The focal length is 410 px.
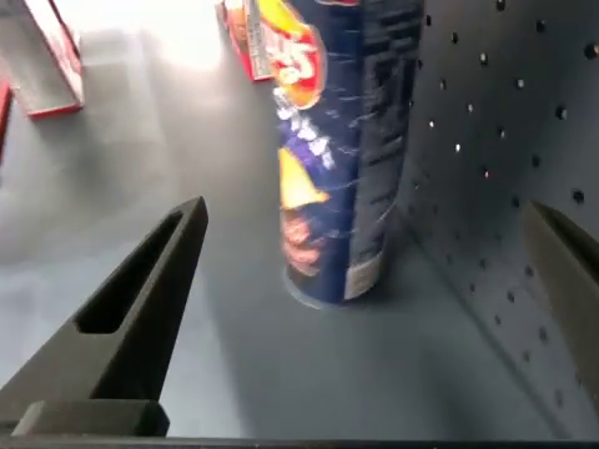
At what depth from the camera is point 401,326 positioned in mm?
269

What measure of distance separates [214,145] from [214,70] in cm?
13.9

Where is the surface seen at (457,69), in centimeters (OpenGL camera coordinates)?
(9.3, 9.2, -23.3)

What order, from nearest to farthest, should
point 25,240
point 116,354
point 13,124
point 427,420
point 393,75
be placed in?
point 116,354, point 393,75, point 427,420, point 25,240, point 13,124

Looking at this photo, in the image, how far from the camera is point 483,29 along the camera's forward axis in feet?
0.672

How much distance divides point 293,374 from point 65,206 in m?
0.211

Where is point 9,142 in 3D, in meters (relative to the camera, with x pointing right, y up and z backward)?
(-0.249, 0.071, -0.376)

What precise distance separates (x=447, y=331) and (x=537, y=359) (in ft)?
0.183

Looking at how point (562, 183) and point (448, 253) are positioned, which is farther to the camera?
point (448, 253)

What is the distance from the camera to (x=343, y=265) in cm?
23.7

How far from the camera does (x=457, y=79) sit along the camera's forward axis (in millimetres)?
235

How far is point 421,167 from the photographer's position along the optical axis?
0.297m

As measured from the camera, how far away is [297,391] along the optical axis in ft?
0.804

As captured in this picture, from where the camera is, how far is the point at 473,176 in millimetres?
242

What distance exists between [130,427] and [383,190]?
0.167 m

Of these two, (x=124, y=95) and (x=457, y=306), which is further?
(x=124, y=95)

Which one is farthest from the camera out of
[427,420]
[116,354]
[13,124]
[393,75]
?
[13,124]

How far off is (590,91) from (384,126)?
0.086 metres

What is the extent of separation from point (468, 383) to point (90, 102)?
41.6 cm

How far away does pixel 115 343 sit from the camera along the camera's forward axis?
0.077m

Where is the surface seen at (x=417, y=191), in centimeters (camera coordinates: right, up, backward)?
(9.2, 2.6, -31.0)

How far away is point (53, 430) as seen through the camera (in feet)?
0.205

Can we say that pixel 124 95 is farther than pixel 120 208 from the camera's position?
Yes
